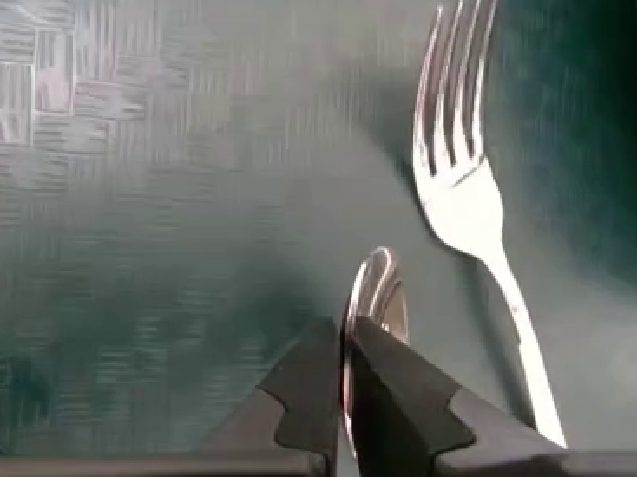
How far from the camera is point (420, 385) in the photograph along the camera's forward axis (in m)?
0.076

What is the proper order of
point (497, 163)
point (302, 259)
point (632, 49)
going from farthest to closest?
point (632, 49) → point (497, 163) → point (302, 259)

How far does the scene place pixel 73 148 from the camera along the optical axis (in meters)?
0.120

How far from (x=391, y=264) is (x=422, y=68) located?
5.4 centimetres

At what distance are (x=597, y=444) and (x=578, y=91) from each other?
119mm

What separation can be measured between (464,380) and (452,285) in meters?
0.029

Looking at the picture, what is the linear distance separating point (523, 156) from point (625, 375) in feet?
0.293

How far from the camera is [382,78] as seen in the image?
15.3 cm

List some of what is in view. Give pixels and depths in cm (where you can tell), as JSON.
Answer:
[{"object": "fork", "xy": [474, 188], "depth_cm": 16.3}, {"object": "spoon", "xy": [374, 290]}]

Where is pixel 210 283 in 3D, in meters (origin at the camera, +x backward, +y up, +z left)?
(-0.134, -0.011, 0.026)

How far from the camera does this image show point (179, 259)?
0.131m

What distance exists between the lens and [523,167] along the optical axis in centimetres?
17.5

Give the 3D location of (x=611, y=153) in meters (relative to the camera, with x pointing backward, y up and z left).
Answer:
(-0.191, 0.028, -0.097)

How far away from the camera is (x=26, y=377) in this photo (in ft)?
0.383

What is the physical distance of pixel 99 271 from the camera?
0.404 feet

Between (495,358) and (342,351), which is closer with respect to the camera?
(342,351)

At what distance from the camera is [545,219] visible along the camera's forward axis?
0.180m

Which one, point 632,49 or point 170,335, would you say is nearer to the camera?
point 170,335
